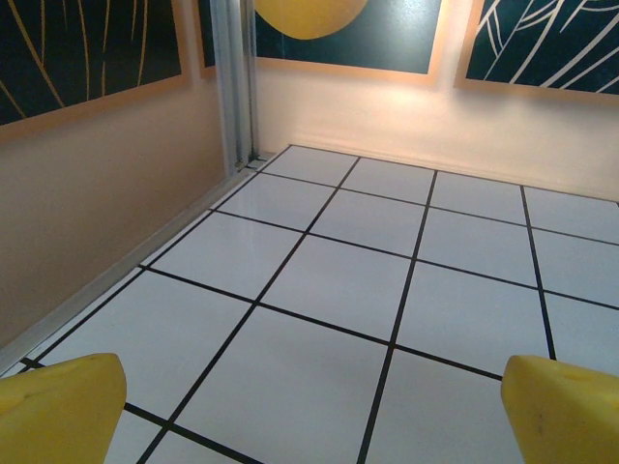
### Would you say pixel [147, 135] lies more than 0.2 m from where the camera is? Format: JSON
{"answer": true}

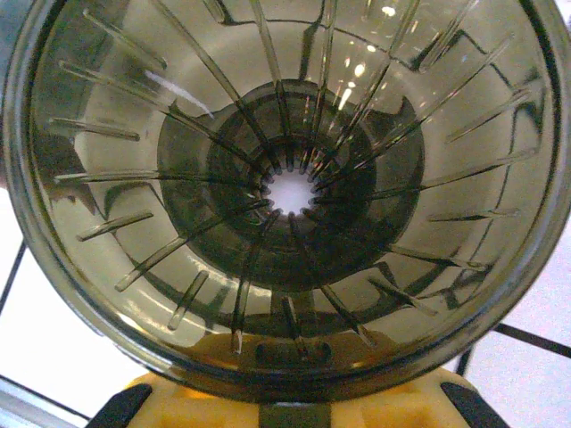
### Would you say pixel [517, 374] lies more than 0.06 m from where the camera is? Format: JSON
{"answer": true}

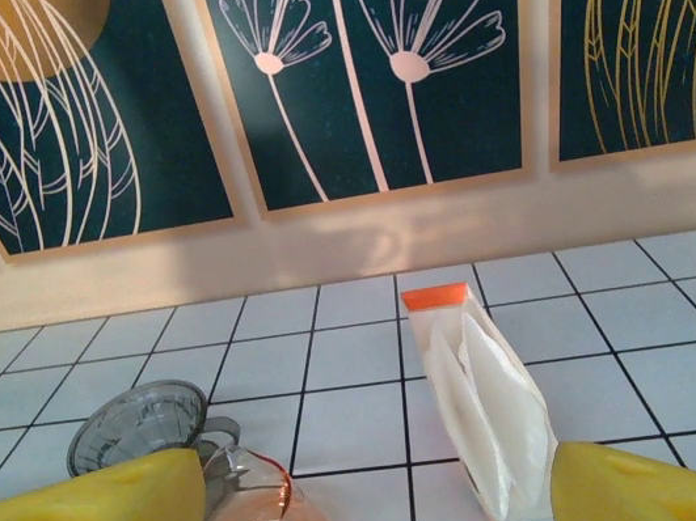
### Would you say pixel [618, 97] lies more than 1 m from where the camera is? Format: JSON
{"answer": false}

